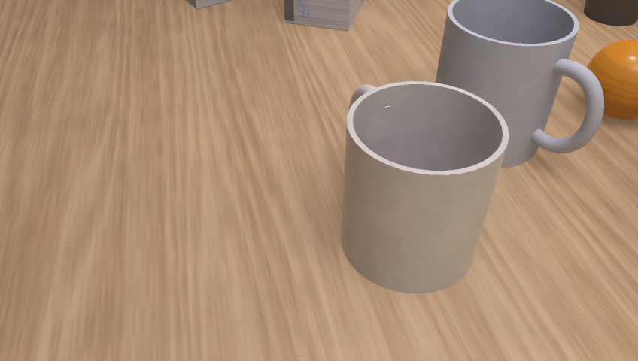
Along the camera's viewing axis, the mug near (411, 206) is 264 millimeters out.
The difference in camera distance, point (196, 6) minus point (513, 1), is 190 millimeters.
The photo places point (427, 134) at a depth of 329 millimeters.
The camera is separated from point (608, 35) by 542 millimeters.
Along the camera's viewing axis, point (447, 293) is 306 millimeters out.
